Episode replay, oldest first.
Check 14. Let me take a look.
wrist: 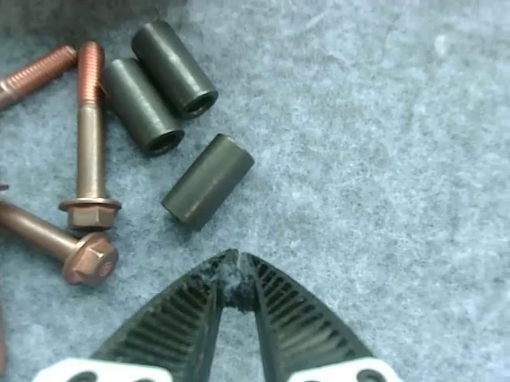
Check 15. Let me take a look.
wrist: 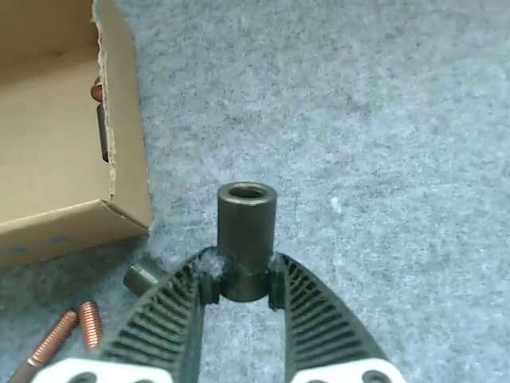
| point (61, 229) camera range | 168mm |
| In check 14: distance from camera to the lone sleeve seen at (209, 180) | 125mm |
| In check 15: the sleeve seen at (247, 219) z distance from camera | 104mm |
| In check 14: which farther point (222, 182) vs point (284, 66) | point (284, 66) |
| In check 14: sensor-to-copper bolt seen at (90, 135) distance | 134mm |
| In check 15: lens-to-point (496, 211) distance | 183mm |
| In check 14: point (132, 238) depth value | 137mm |
